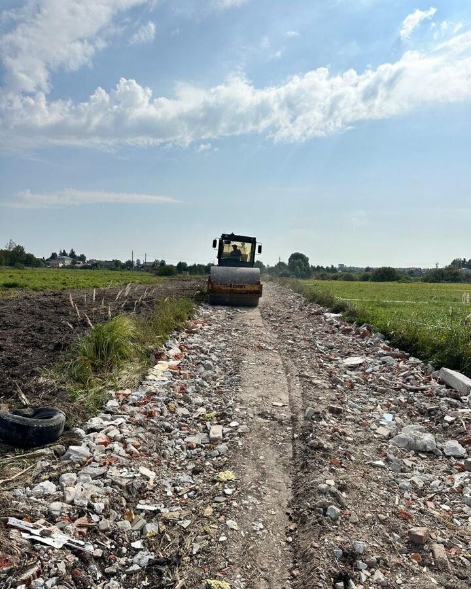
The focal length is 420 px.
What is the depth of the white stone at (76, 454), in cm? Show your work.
Edges: (65, 452), (91, 456)
Actual size ≈ 25.3 cm
Apparent size = √((91 − 65)² + (456 − 452)²) = 26 px
Depth = focal length × actual size / apparent size = 420 × 25.3 / 26 = 408.7 cm
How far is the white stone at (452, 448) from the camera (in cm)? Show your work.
Edges: (442, 449), (465, 449)
Actual size ≈ 27.1 cm
Apparent size = 465 − 442 = 23 px
Depth = focal length × actual size / apparent size = 420 × 27.1 / 23 = 494.9 cm
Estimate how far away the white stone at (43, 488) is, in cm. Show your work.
Edges: (31, 489), (56, 490)
Actual size ≈ 19.8 cm
Apparent size = √((56 − 31)² + (490 − 489)²) = 25 px
Depth = focal length × actual size / apparent size = 420 × 19.8 / 25 = 332.6 cm
